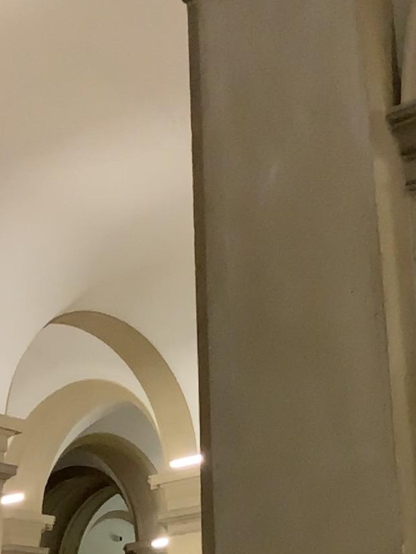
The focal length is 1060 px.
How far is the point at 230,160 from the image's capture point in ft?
9.83

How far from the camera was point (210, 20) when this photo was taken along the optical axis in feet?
10.6

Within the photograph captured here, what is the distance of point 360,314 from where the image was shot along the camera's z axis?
8.42 ft

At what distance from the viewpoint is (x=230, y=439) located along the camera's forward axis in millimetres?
2707

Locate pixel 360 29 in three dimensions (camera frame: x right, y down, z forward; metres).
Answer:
(0.41, -0.66, 2.91)

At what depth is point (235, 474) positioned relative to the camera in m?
2.66

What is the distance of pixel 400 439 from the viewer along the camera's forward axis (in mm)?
2405

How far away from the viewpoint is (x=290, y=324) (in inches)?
106

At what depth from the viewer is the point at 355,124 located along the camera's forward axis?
9.13 feet

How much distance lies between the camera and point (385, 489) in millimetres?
2379
